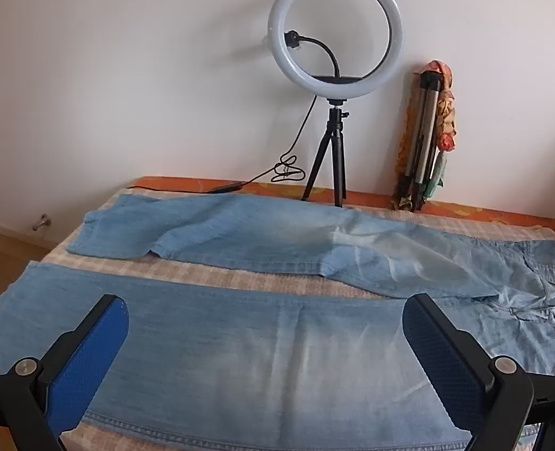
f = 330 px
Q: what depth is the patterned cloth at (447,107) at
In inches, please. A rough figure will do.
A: 22 inches.
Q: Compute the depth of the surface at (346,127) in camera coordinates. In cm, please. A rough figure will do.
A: 68 centimetres.
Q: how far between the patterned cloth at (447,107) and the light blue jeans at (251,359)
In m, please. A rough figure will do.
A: 0.57 metres.
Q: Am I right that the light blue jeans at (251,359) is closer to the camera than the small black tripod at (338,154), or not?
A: Yes.
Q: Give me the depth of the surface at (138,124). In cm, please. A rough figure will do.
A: 75 centimetres.
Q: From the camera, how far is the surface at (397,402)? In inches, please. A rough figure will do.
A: 12 inches.
